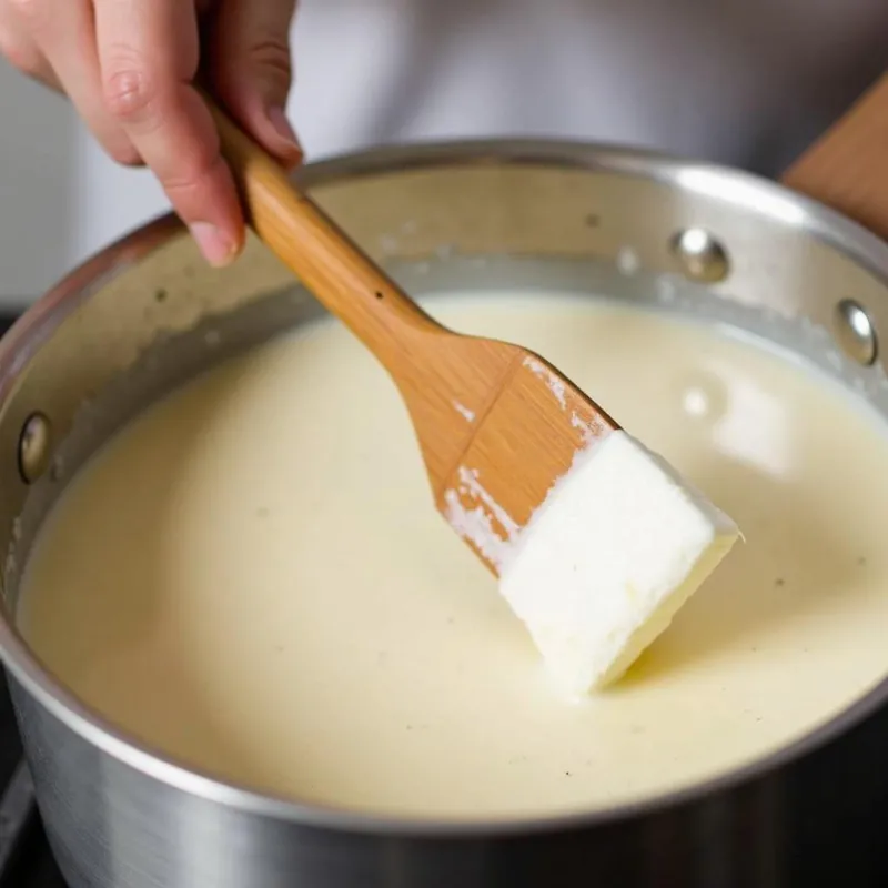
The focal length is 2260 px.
Tell me the distance from the camera to the wooden spatula handle seen at (321, 252). Give it in cm.
Answer:
60.4 cm
Kindly provide the distance between the wooden spatula handle seen at (321, 252) and the metal rivet on pot seen at (34, 447). Give it in cm.
Answer:
9.9 cm
Tell me the distance from the viewpoint to the metal rivet on pot seen at (34, 447). Give it in cm.
Answer:
62.8 cm
distance from the spot at (517, 57) to the wooden spoon seen at (433, 369) in cm?
Answer:
17.9 cm
Need to know the nearer one: the spot at (567, 501) or the spot at (385, 96).
Answer:
the spot at (567, 501)
How far apart are the spot at (567, 501) and the spot at (385, 96) in real space, point to point in cm?
Answer:
24.1 cm
Out of the spot at (517, 57) and the spot at (656, 713), which is closer in?
Answer:
the spot at (656, 713)
